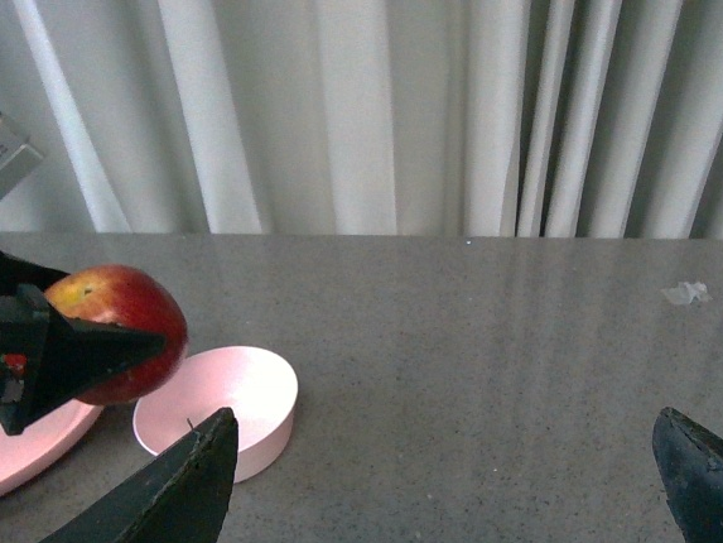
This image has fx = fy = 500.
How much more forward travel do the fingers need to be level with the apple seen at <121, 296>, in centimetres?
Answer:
13.2 cm
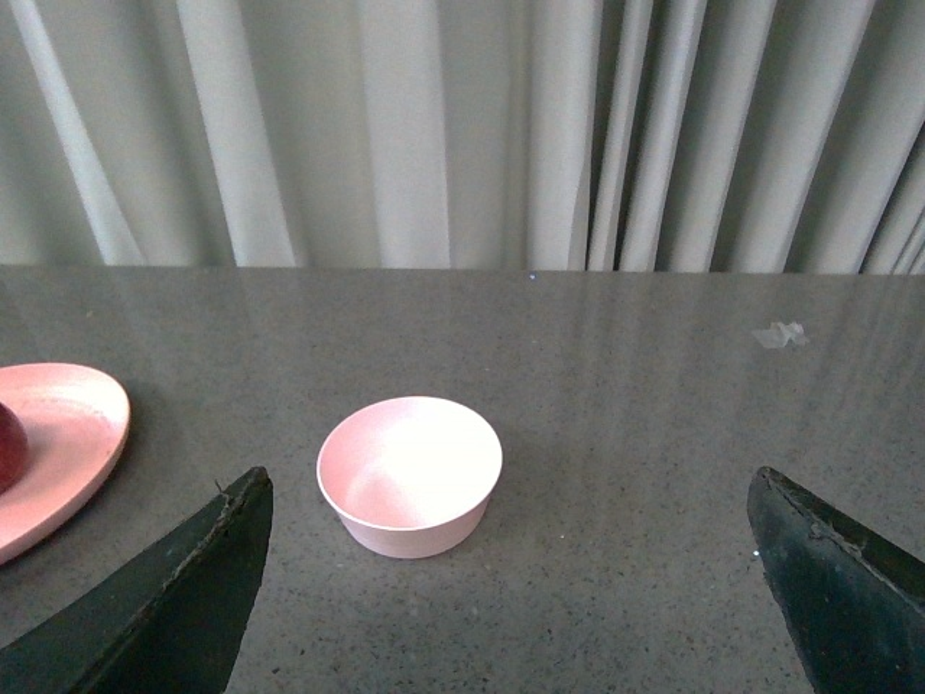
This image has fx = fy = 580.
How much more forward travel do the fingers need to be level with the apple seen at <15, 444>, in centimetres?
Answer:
23.4 cm
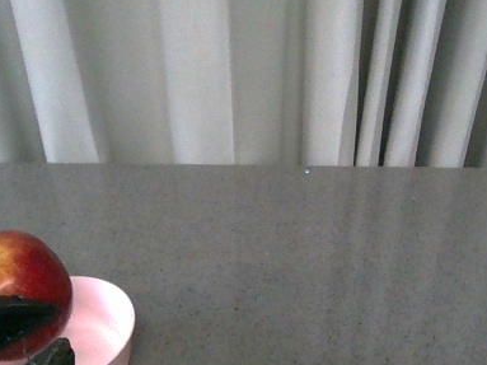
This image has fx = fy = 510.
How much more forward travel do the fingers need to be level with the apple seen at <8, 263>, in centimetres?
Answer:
16.5 cm
